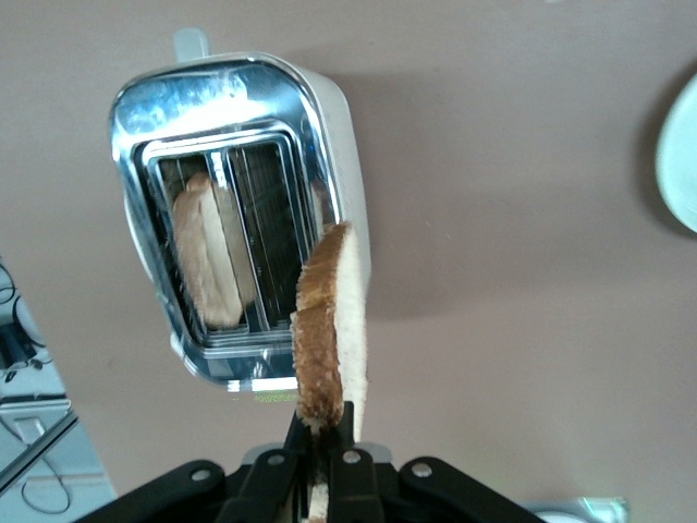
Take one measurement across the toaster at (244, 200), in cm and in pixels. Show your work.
Actual size ≈ 24.1 cm
Edge pixels: (214, 56), (285, 389)
Size in pixels = √((285 − 214)² + (389 − 56)²) = 340 px
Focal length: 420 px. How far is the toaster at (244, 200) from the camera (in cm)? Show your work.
Depth = focal length × actual size / size in pixels = 420 × 24.1 / 340 = 29.8 cm
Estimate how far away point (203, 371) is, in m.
0.338
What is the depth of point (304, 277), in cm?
15.3
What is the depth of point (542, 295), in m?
0.485
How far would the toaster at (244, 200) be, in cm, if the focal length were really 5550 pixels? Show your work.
Depth = focal length × actual size / size in pixels = 5550 × 24.1 / 340 = 393.4 cm
